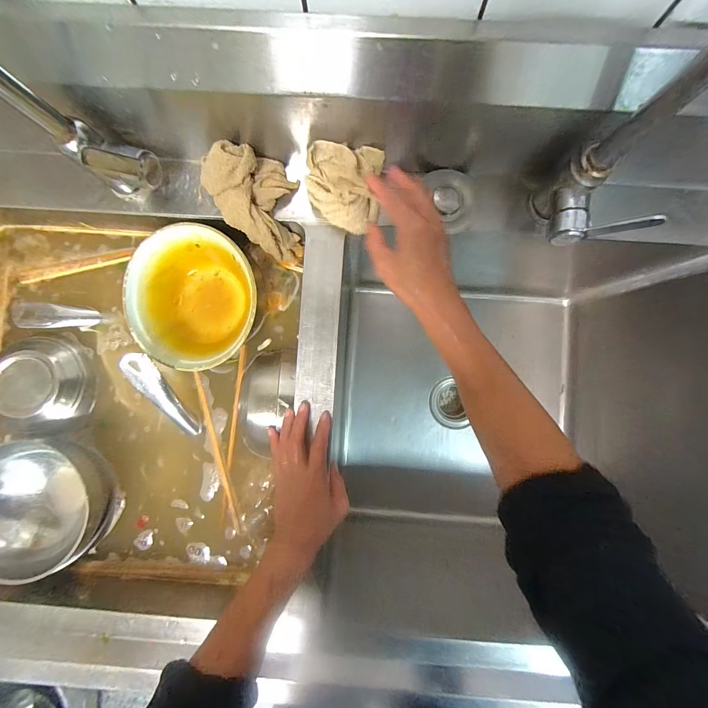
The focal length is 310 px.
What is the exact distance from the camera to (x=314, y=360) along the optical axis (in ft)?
1.29

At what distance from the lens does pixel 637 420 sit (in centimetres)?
56.4

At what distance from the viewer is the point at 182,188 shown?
40.7cm

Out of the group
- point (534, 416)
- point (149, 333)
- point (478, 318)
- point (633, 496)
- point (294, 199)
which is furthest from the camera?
point (478, 318)

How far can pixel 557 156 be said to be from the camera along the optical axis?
375mm

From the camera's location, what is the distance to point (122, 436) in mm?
459

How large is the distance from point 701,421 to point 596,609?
52.5 cm

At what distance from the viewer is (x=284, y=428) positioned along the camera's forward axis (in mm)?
378

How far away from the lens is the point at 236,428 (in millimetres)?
461

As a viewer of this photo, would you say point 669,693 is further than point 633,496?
No

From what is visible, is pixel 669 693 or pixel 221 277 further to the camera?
pixel 221 277

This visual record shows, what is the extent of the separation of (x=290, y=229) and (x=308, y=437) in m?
0.28

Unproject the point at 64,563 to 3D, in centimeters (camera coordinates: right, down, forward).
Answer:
(-37.3, 27.0, 39.7)

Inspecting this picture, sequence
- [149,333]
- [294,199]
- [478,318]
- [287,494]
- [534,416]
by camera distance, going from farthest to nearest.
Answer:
[478,318] > [149,333] > [294,199] > [287,494] > [534,416]

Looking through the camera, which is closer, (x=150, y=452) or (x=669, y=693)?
(x=669, y=693)

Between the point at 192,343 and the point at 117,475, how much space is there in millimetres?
221

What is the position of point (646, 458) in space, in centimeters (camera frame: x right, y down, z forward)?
(51.5, 18.3, 54.1)

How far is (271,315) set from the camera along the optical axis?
0.47m

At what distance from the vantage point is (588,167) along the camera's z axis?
311 millimetres

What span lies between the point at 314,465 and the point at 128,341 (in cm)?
34.9

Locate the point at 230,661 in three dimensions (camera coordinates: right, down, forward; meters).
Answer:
(-0.109, 0.273, 0.273)

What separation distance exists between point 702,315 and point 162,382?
2.810 ft

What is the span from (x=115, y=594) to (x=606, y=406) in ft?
3.00
